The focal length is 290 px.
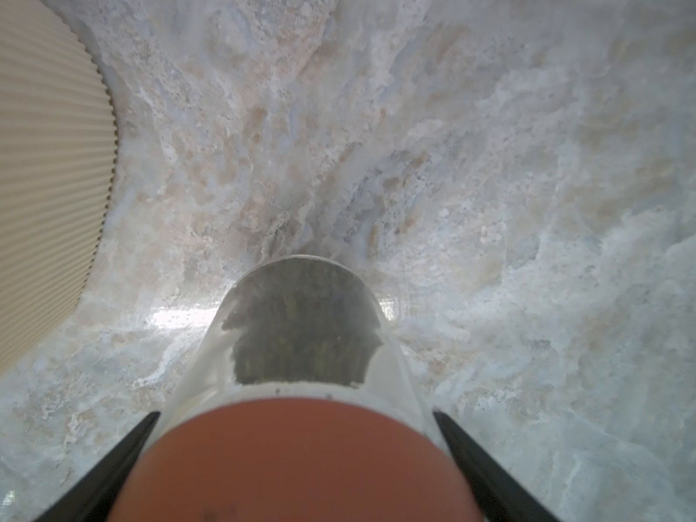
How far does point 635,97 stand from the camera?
16.9 cm

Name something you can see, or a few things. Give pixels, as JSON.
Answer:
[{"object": "red-lidded jar", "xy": [301, 338]}]

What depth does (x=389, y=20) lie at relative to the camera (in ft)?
0.471

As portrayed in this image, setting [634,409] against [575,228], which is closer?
[575,228]

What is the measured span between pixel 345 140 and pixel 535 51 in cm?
9.7

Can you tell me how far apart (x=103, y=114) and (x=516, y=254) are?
0.240m

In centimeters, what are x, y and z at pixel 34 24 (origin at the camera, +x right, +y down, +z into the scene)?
(-12.7, -9.0, 10.0)

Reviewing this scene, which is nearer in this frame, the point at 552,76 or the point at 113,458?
the point at 113,458

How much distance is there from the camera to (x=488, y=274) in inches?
7.69

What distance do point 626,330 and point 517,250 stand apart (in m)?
0.095

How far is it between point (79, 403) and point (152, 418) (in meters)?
0.201

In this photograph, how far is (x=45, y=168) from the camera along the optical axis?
4.05 inches

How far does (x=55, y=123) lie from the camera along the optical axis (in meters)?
0.103

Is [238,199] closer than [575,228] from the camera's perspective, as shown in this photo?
Yes

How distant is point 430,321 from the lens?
0.667 feet

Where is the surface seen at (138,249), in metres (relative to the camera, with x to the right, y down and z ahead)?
(-0.131, -0.007, 0.165)

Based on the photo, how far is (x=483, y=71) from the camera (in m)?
0.156

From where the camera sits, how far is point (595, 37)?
0.158 meters
